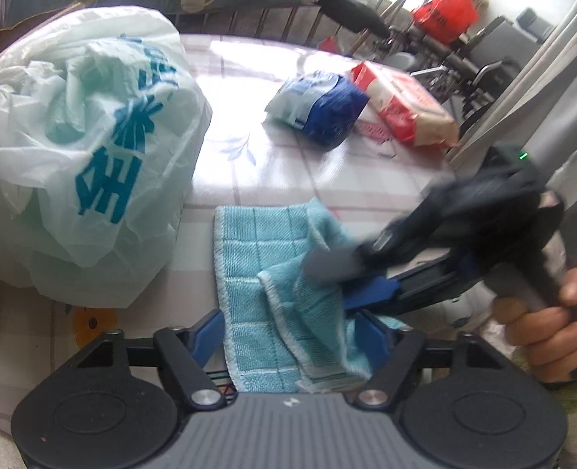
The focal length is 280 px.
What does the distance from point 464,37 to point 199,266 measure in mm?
1708

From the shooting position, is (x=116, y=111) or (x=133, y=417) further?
(x=116, y=111)

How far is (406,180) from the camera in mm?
324

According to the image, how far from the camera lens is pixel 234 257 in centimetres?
19.8

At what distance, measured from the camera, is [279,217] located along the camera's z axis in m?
0.23

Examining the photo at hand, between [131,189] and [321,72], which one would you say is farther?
[321,72]

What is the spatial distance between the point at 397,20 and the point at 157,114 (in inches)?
69.79

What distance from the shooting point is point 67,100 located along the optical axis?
0.295 ft

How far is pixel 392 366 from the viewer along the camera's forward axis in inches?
2.90

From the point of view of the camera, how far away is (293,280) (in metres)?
0.19

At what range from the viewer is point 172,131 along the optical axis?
0.12 metres

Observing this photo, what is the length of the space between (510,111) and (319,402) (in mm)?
1139

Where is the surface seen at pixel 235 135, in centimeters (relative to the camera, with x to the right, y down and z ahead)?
(-5.3, -10.0, 27.3)

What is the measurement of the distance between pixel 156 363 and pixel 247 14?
159.7 cm

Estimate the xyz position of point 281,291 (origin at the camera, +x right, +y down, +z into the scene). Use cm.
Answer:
(-0.5, 3.8, 18.8)

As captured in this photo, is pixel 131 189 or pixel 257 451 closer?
pixel 257 451

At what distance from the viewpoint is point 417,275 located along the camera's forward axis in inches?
7.04

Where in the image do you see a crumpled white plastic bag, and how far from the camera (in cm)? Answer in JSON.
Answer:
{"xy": [86, 160], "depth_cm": 8.2}
